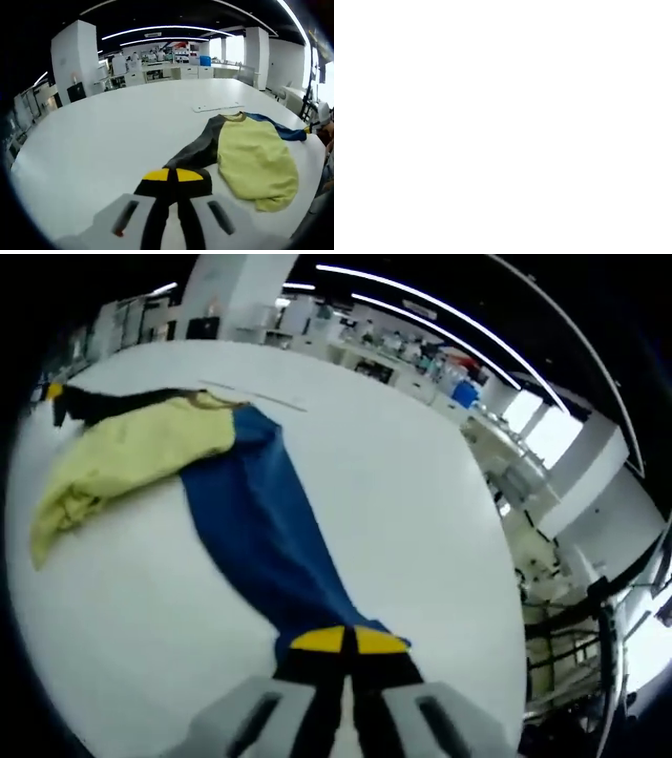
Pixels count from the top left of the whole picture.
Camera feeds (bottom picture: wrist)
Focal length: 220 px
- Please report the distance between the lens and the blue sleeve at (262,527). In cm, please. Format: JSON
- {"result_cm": 18.4}
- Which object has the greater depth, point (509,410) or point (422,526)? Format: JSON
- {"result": "point (509,410)"}
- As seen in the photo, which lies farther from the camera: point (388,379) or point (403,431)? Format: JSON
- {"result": "point (388,379)"}
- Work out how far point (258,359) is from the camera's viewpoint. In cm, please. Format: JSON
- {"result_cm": 54.4}
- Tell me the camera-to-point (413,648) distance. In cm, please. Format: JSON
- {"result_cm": 16.1}
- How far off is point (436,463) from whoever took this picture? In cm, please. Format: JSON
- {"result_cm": 42.6}
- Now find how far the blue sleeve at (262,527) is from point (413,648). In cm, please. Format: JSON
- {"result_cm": 16.8}
